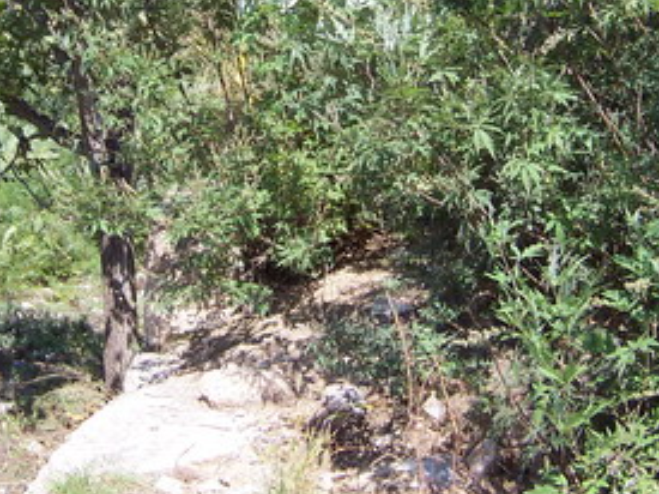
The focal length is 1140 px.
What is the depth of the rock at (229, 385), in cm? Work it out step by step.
Edges: (198, 394), (259, 387)
Actual size ≈ 28.5 cm
Size in the image = √((259 − 198)² + (394 − 387)²) = 61 px
Distance from the camera = focal length × actual size ÷ size in the image = 1140 × 28.5 ÷ 61 = 532.6 cm
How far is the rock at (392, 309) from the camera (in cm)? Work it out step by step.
Edges: (368, 307), (415, 313)
Actual size ≈ 27.8 cm
Size in the image = √((415 − 368)² + (313 − 307)²) = 47 px
Distance from the camera = focal length × actual size ÷ size in the image = 1140 × 27.8 ÷ 47 = 674.3 cm
